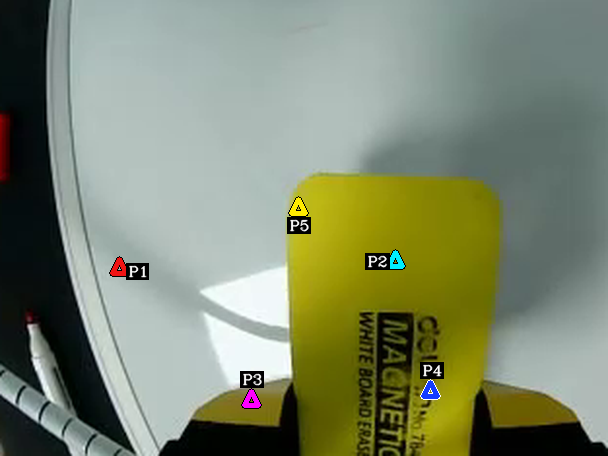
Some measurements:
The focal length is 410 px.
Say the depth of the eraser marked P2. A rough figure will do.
about 9 cm
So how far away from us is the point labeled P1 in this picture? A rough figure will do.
about 18 cm
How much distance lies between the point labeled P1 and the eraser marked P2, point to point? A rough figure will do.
about 14 cm
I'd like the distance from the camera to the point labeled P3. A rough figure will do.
about 9 cm
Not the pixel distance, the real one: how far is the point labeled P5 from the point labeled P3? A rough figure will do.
about 5 cm
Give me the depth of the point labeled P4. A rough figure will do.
about 9 cm
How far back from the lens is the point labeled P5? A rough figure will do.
about 9 cm
